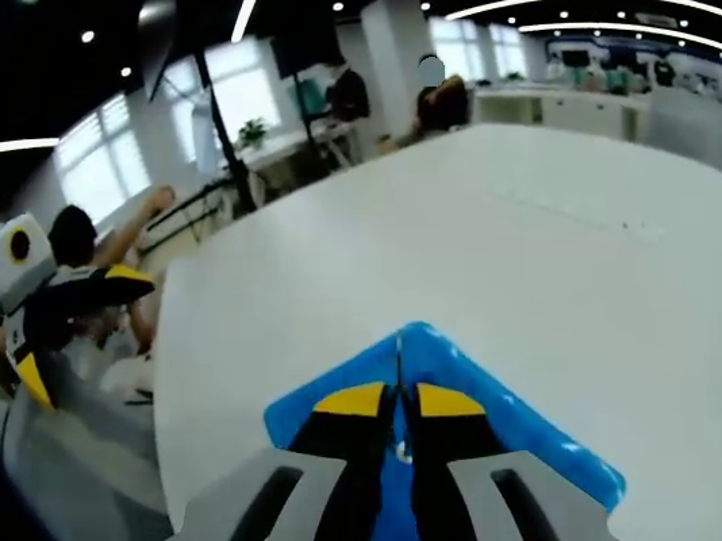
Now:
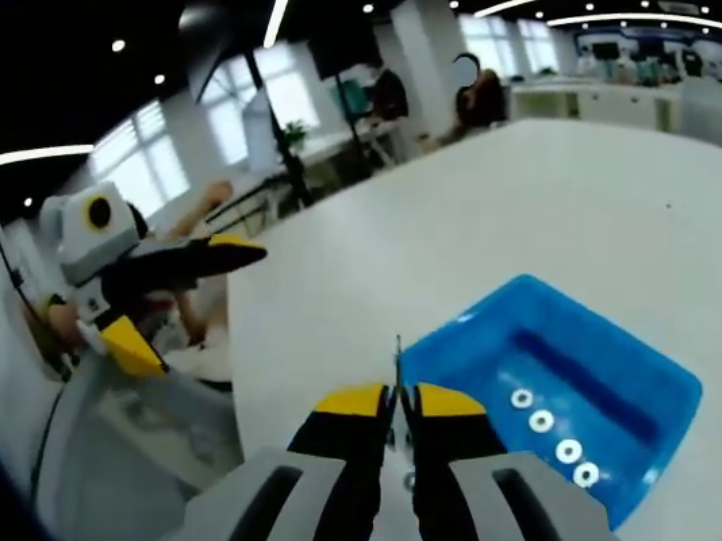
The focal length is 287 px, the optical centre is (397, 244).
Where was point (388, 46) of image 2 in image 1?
[352, 46]
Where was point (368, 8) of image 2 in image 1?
[338, 6]
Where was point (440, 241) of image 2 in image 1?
[360, 262]
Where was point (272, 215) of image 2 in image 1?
[225, 216]
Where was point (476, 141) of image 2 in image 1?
[426, 147]
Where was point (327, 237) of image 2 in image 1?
[256, 250]
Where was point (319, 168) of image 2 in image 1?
[277, 167]
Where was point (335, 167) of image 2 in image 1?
[292, 167]
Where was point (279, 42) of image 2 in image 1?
[247, 37]
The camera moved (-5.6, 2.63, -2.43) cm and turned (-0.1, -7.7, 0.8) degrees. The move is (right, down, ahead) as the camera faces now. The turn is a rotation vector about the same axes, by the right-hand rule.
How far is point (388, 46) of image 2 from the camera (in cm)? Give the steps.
Match in image 1: (352, 46)
Lens distortion: too large to triangulate
Depth by eye ≈ 359.4 cm
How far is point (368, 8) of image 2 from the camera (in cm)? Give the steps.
Match in image 1: (338, 6)
Lens distortion: too large to triangulate
Depth by eye ≈ 303.6 cm
